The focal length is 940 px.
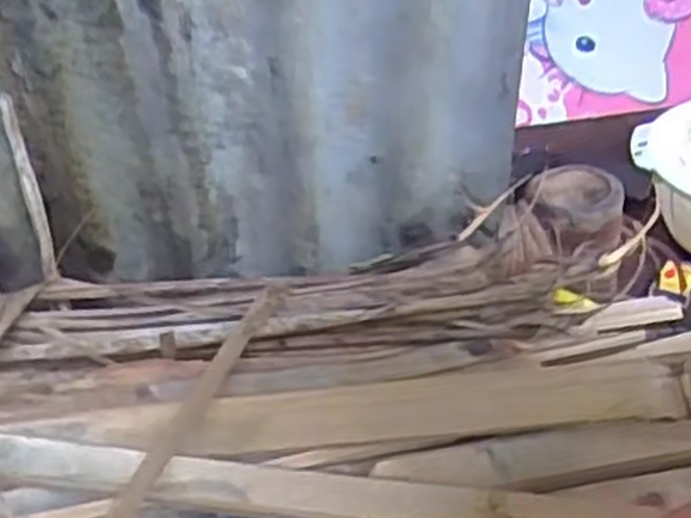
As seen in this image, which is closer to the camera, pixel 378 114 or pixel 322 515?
pixel 322 515

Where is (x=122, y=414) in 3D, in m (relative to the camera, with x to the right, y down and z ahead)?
(-0.141, 0.099, 0.595)

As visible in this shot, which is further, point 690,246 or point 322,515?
point 690,246

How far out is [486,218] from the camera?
655 millimetres

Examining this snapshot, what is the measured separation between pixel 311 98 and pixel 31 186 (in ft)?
0.653

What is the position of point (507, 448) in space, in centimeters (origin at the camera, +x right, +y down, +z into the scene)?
(10.4, 12.2, 60.3)

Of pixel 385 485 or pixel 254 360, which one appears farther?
pixel 254 360

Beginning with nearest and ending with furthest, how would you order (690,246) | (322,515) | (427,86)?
(322,515), (427,86), (690,246)

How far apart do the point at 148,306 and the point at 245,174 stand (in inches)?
4.50

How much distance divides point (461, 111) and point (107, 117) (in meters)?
0.234

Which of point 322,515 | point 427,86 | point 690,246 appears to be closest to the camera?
point 322,515

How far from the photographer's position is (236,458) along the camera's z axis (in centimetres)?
57.8

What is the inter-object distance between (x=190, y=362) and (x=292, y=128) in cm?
17.0

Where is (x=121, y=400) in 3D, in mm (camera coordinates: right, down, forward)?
(-146, 92, 612)

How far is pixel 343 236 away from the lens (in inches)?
27.41

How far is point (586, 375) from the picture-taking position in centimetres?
59.1

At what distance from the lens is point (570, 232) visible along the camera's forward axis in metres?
0.754

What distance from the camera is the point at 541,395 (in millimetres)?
580

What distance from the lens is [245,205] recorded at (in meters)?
0.675

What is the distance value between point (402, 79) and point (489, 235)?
13.6 cm

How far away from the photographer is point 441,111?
2.053 ft

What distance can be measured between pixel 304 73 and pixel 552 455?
0.953 ft

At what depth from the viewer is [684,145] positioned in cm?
106.1
